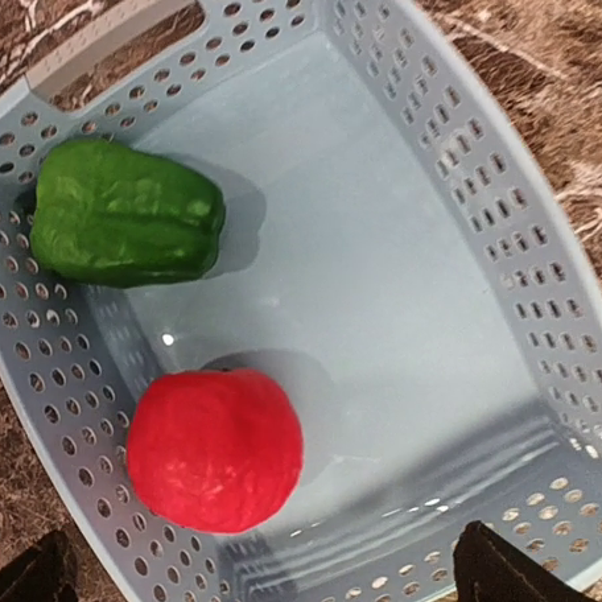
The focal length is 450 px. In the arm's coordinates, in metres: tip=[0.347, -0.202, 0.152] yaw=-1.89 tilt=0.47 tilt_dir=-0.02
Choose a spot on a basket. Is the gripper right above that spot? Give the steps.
Basket: at (404, 276)
Going straight down, the gripper lands at: (296, 457)
Error right in the picture: about 0.051 m
Error up in the picture: about 0.077 m
Picture right, in the arm's axes = (cos(yaw), sin(yaw)) = (cos(-1.89), sin(-1.89)) = (-0.314, -0.949)
Picture up, in the arm's axes = (-sin(yaw), cos(yaw)) = (0.949, -0.314)
Move = error right * picture right + error up * picture up = 0.051 * (-0.314, -0.949) + 0.077 * (0.949, -0.314) = (0.057, -0.073) m
Target = tip + move = (0.347, -0.202) + (0.057, -0.073) = (0.404, -0.275) m
Distance to move = sqrt(0.057^2 + (-0.073)^2) = 0.093 m
Lined up (within 0.02 m)? 0.093 >= 0.02, so no
